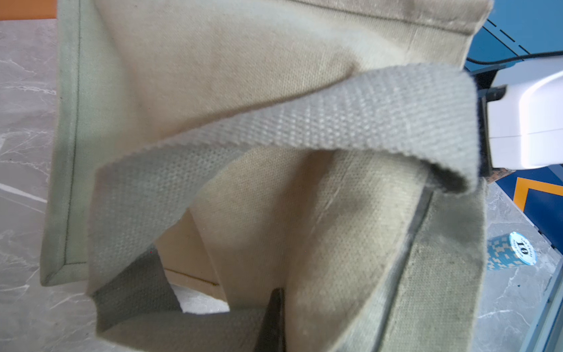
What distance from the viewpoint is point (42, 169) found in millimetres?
251

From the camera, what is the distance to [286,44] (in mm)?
82

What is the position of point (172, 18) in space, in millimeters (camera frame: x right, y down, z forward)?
(-53, -72, 110)

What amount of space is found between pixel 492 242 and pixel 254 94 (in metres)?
0.40

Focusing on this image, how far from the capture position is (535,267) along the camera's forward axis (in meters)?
0.37

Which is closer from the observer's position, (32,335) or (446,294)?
(446,294)

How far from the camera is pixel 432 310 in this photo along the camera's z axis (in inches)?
3.50

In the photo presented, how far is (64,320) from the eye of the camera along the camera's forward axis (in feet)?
0.66

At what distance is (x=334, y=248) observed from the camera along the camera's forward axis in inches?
2.70

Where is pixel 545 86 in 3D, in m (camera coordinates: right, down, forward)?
(0.150, -0.047, 0.120)

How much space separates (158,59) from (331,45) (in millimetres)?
83

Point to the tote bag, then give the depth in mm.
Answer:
[219,63], 93 mm

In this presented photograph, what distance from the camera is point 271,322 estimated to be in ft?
0.23

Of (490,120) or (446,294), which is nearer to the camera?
(446,294)

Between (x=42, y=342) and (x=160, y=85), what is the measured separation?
234mm

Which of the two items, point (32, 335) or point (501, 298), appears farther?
point (501, 298)

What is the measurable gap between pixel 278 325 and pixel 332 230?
0.03 meters

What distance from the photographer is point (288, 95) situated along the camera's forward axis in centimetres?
8.0
